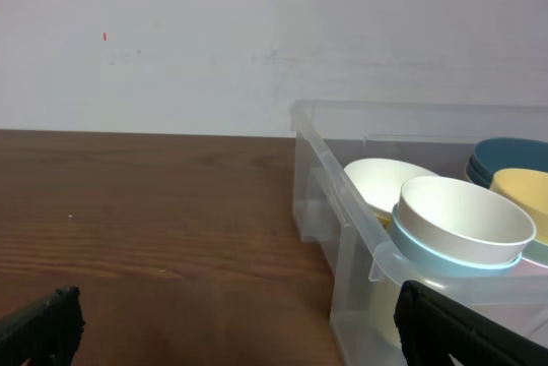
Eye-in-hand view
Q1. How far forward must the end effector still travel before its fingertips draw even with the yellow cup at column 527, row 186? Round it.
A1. 0.17 m.

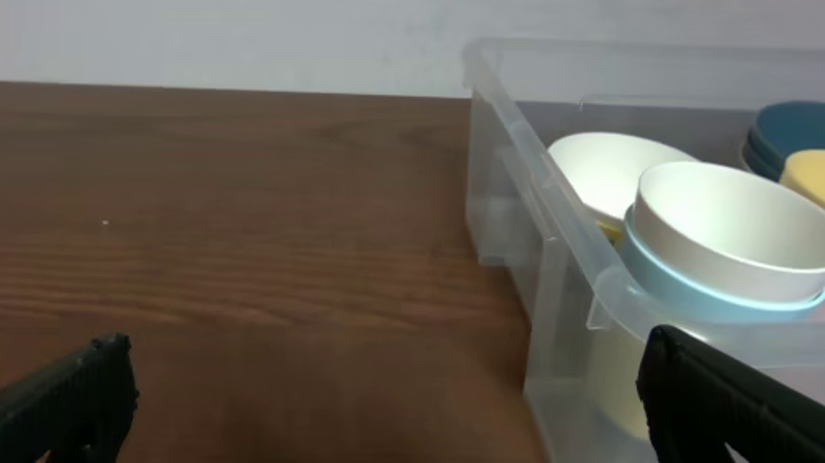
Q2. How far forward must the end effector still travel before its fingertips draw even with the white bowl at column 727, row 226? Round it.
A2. 0.13 m.

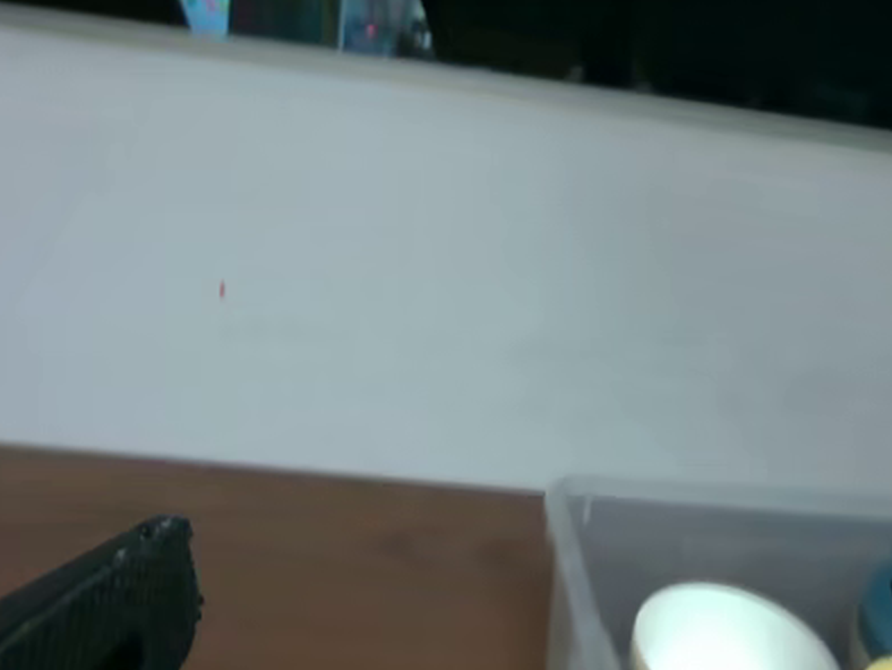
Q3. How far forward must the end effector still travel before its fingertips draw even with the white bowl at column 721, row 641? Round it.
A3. 0.24 m.

